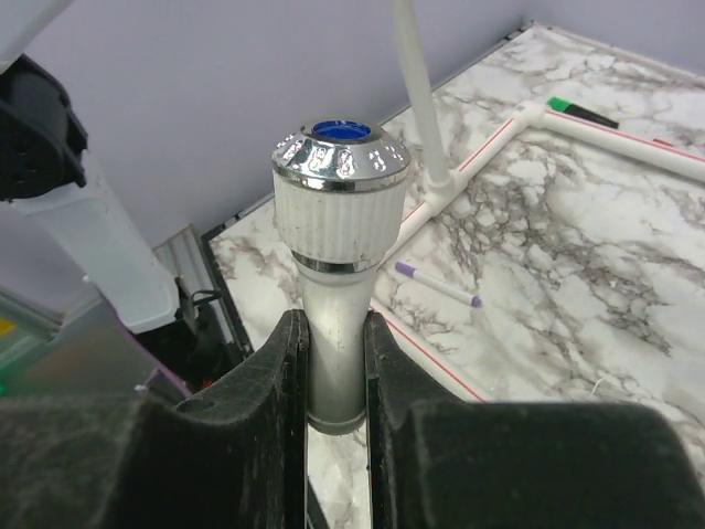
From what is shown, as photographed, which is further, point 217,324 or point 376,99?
point 376,99

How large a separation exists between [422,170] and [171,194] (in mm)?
417

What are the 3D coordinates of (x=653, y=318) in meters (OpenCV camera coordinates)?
(0.310, 0.056, 0.438)

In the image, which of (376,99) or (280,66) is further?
(376,99)

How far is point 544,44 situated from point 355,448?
2.361ft

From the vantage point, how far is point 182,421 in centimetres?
4.5

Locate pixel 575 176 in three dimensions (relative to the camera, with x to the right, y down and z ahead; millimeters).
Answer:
(296, -117, 568)

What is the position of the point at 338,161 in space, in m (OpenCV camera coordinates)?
(-0.003, -0.025, 0.105)

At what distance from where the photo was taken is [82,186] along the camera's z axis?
34.4cm

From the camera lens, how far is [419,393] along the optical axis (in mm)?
79

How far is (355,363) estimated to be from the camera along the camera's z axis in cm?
13.3

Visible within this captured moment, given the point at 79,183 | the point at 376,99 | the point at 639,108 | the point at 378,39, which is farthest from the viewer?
the point at 376,99

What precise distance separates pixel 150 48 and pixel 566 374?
65.3 centimetres

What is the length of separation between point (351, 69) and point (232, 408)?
74.9 cm

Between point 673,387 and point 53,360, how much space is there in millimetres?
861

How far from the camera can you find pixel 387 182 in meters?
0.108

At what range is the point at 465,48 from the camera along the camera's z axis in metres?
0.807

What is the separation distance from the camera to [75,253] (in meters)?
0.387

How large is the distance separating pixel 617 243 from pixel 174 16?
62.8 cm

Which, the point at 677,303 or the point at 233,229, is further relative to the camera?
the point at 233,229

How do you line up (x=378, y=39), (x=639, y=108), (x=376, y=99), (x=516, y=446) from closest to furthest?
1. (x=516, y=446)
2. (x=639, y=108)
3. (x=378, y=39)
4. (x=376, y=99)

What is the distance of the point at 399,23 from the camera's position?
392 mm

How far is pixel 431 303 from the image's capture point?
1.760 ft
